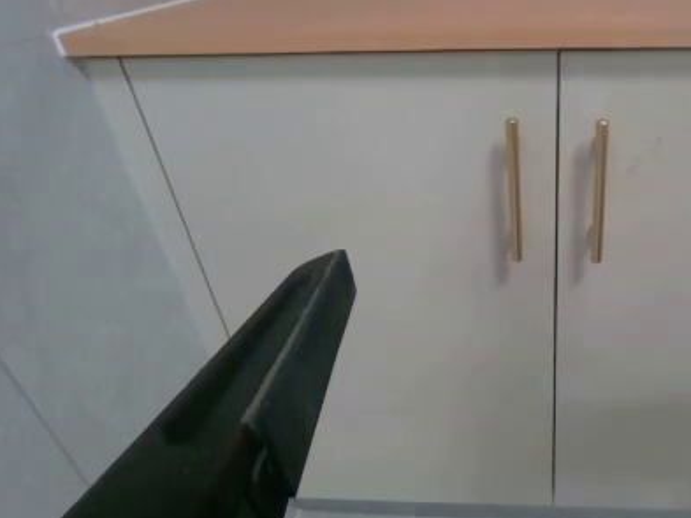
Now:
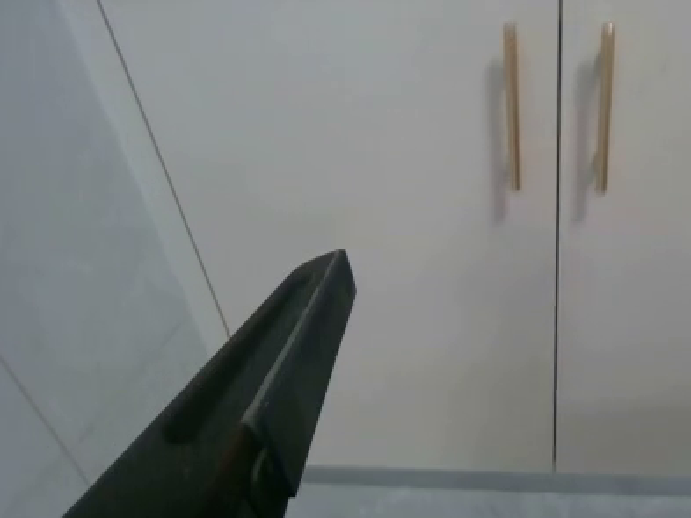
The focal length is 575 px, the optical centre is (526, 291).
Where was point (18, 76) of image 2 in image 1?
[60, 165]
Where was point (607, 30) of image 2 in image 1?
[601, 126]
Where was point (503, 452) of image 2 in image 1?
[505, 485]
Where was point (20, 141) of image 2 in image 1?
[62, 224]
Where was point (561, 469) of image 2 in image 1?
[560, 501]
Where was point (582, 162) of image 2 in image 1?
[579, 231]
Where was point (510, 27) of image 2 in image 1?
[512, 121]
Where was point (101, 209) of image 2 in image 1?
[131, 276]
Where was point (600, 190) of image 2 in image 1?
[595, 260]
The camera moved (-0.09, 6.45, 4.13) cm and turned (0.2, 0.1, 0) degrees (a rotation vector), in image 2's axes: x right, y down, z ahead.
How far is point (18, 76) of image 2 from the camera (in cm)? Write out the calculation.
Match in image 1: (60, 165)
Lens distortion: too large to triangulate
Depth by eye ≈ 46.0 cm
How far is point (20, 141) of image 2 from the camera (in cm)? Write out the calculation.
Match in image 1: (62, 224)
Lens distortion: too large to triangulate
Depth by eye ≈ 46.1 cm
